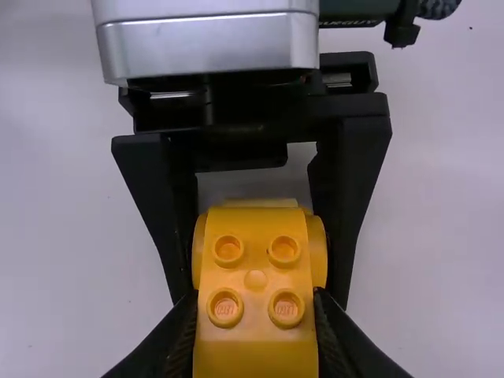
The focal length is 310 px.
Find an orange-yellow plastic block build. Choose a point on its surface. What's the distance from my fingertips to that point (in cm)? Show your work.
Where the fingertips would meet: pixel (255, 305), depth ≈ 9.5 cm
Orange-yellow plastic block build: pixel (260, 251), depth ≈ 9.2 cm
Ahead = object depth − fingertip depth = 9.2 − 9.5 = -0.3 cm
Right of the fingertips ≈ 0.1 cm
Down from the fingertips ≈ -1.7 cm
Distance = √(ahead² + right² + down²) = √((-0.3)² + 0.1² + (-1.7)²) = 1.7 cm
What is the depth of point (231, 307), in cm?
8.3
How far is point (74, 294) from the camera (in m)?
0.147
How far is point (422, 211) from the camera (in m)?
0.170
